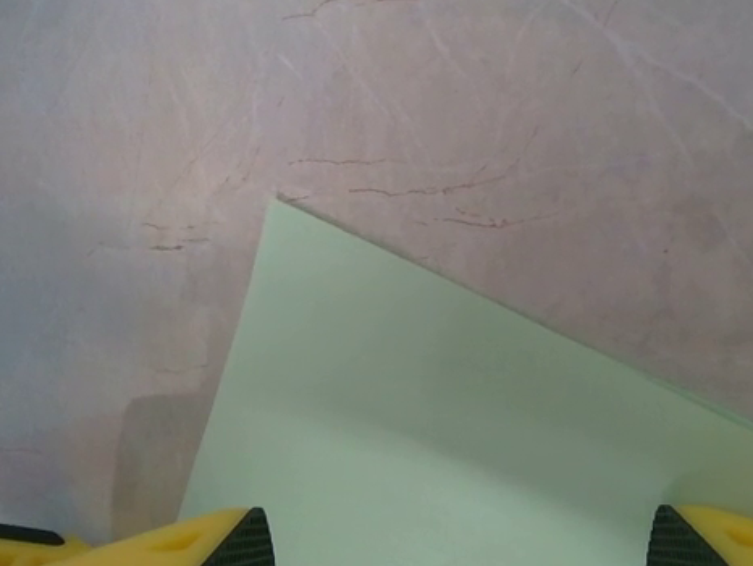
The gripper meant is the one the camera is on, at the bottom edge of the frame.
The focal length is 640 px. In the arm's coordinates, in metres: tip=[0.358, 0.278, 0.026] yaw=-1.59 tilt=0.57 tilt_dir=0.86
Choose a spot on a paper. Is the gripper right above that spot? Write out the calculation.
Paper: pixel (461, 471)
Where the gripper would land: (498, 503)
Offset right in the picture ≈ -0.007 m
Offset up in the picture ≈ 0.005 m
Picture right, in the arm's axes = (cos(yaw), sin(yaw)) = (cos(-1.59), sin(-1.59)) = (-0.019, -1.000)
Picture up, in the arm's axes = (-sin(yaw), cos(yaw)) = (1.000, -0.019)
Move = offset right × picture right + offset up × picture up = -0.007 × (-0.019, -1.000) + 0.005 × (1.000, -0.019) = (0.005, 0.007) m
Target = tip + move = (0.358, 0.278) + (0.005, 0.007) = (0.363, 0.285) m
Distance to move = √(0.005² + 0.007²) = 0.009 m
Lined up (within 0.02 m)? 0.009 < 0.02, so yes
